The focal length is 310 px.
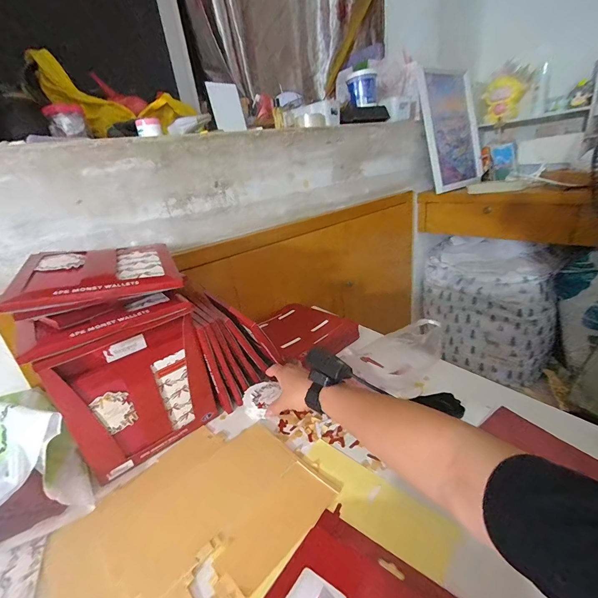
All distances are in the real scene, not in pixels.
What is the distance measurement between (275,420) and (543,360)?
1.242m

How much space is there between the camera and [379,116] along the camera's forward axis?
1.131 m

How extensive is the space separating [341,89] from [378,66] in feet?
0.659

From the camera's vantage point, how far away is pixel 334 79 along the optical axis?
5.056 feet

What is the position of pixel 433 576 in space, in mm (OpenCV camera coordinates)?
(151, 313, 352)

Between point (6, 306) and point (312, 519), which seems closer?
point (6, 306)

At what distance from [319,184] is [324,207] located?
6.8 centimetres

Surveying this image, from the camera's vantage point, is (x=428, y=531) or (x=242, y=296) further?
(x=242, y=296)

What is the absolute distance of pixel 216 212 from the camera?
0.788 metres

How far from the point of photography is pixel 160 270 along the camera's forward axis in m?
0.450

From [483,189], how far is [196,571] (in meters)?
1.315

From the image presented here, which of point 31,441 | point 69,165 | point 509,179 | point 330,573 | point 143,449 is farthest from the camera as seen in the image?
point 509,179

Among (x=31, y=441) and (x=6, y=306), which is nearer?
(x=6, y=306)

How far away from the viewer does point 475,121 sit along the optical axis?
1.353 meters

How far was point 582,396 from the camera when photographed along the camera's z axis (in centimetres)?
111.8

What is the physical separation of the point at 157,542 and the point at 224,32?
1.525 m

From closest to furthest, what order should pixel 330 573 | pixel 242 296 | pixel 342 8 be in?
1. pixel 330 573
2. pixel 242 296
3. pixel 342 8

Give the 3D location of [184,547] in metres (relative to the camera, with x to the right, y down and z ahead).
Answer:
(-0.144, 0.313, 0.392)

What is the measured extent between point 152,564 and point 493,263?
1.330 m

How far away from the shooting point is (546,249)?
1.130 meters

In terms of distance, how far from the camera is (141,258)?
1.594ft

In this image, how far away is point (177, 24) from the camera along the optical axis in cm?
114.5

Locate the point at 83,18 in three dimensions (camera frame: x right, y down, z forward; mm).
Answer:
(-862, -1124, 1249)
